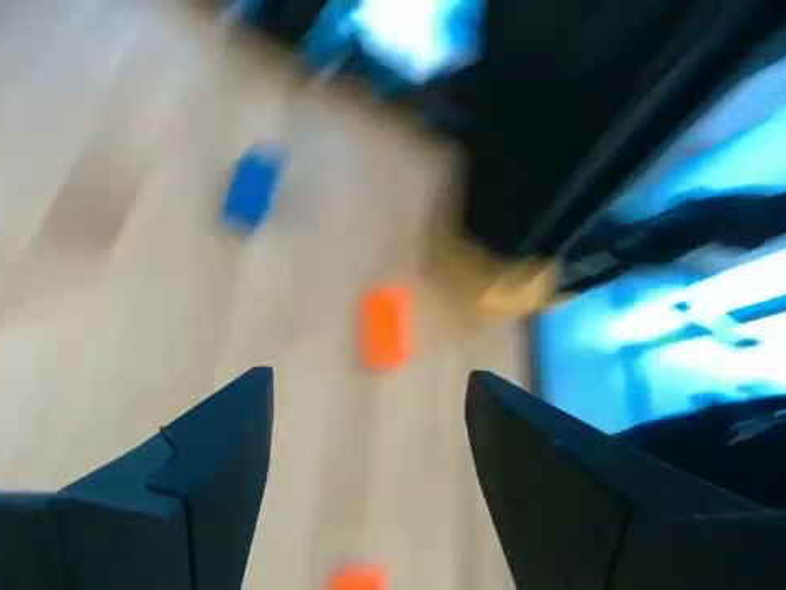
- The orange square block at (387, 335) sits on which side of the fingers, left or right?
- I'm going with right.
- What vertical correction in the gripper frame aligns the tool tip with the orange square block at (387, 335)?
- Shift 12.8 centimeters down.
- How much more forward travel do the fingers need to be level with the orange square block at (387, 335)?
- 32.1 centimeters along the approach axis.
